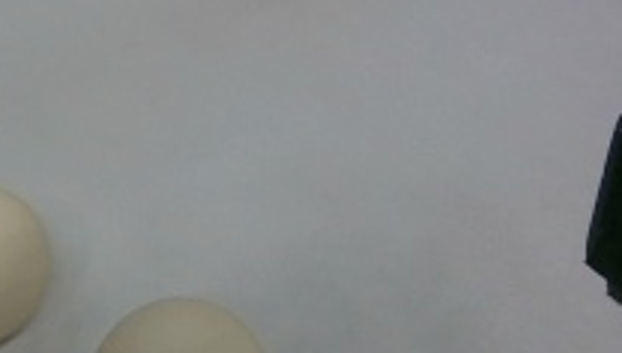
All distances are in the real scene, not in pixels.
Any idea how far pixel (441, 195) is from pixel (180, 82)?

About 100 mm

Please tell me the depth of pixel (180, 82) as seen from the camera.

About 238 mm

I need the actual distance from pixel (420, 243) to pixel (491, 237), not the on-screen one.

About 23 mm

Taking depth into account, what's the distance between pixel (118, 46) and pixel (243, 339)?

About 153 mm

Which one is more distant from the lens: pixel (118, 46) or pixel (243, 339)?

Pixel (118, 46)

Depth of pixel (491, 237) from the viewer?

About 210 mm

